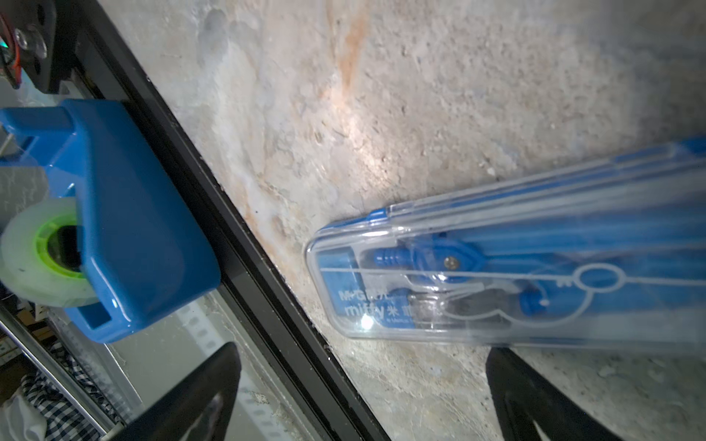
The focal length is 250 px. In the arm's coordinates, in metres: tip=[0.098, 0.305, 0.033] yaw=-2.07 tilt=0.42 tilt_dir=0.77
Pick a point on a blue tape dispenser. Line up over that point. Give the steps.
Blue tape dispenser: pixel (114, 213)
Where the gripper would land: (382, 313)
Gap right in the picture ≈ -0.128 m
Gap up in the picture ≈ 0.039 m
Picture right, in the arm's axes = (cos(yaw), sin(yaw)) = (cos(-2.07), sin(-2.07)) = (-0.479, -0.878)
Picture up, in the arm's axes = (-sin(yaw), cos(yaw)) = (0.878, -0.479)
Move = gap right × picture right + gap up × picture up = -0.128 × (-0.479, -0.878) + 0.039 × (0.878, -0.479) = (0.096, 0.094) m
Target = tip + move = (0.098, 0.305) + (0.096, 0.094) = (0.194, 0.399) m
Distance to move = √(0.096² + 0.094²) = 0.134 m
Lined up already (within 0.02 m)? 0.134 ≥ 0.02, so no
